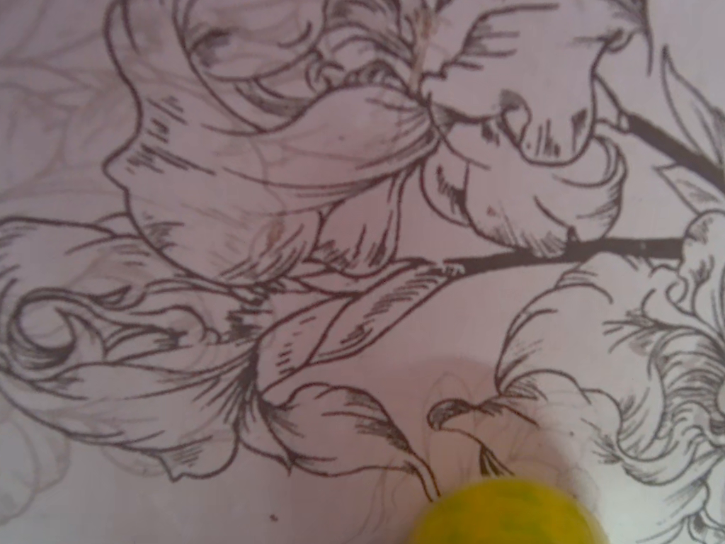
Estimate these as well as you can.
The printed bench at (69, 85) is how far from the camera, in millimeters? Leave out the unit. 87
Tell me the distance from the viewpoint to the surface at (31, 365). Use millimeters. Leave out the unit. 92
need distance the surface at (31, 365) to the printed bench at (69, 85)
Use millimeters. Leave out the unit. 45
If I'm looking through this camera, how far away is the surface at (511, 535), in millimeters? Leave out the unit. 77
